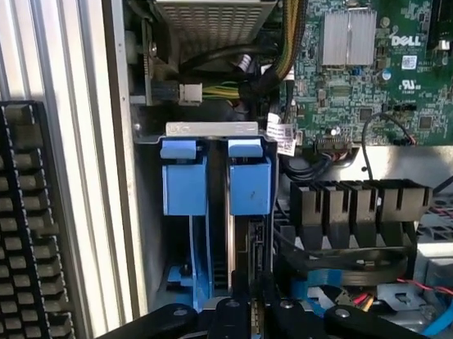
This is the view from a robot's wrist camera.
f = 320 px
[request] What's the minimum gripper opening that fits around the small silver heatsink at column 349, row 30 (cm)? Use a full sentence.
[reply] Width-wise, the small silver heatsink at column 349, row 30 comes in at 5 centimeters.
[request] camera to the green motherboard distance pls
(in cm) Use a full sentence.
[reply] In this image, the depth of the green motherboard is roughly 29 centimeters.
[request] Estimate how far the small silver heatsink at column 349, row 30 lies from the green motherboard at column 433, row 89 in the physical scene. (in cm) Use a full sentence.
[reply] The distance separating the green motherboard at column 433, row 89 and the small silver heatsink at column 349, row 30 is roughly 10 centimeters.
